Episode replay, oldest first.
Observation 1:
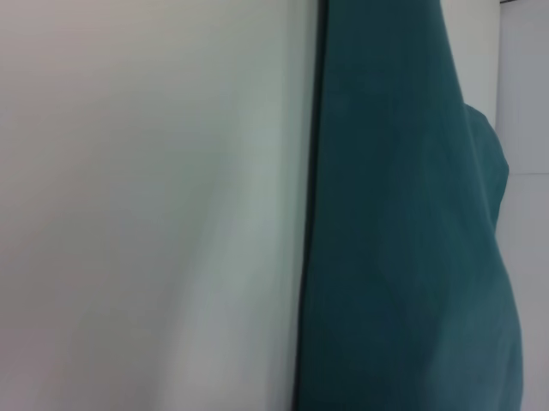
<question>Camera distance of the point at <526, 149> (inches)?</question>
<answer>33.7</answer>
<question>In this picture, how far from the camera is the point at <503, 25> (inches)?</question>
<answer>38.8</answer>
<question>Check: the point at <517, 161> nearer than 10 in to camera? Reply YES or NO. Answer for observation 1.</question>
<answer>NO</answer>
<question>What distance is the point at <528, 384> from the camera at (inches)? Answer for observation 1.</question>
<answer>27.4</answer>
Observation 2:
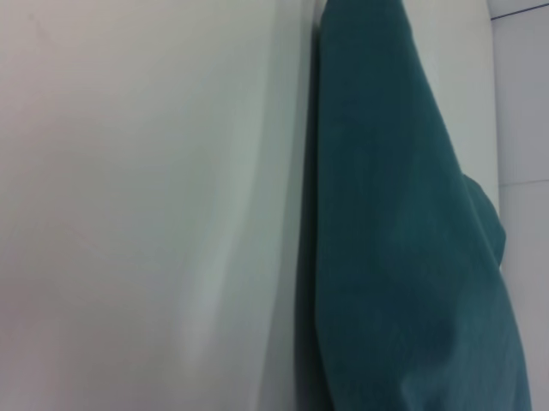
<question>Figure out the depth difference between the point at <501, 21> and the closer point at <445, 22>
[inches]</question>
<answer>17.5</answer>
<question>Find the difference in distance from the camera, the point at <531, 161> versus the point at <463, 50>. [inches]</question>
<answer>7.8</answer>
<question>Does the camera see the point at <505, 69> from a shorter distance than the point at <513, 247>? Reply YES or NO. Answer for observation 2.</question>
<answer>NO</answer>
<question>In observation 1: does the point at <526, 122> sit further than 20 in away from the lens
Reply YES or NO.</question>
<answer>YES</answer>
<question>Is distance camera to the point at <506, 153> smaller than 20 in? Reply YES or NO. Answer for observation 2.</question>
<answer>NO</answer>
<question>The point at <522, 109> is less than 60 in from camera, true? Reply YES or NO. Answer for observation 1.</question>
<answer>YES</answer>
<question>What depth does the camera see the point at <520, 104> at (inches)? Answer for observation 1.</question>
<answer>35.4</answer>
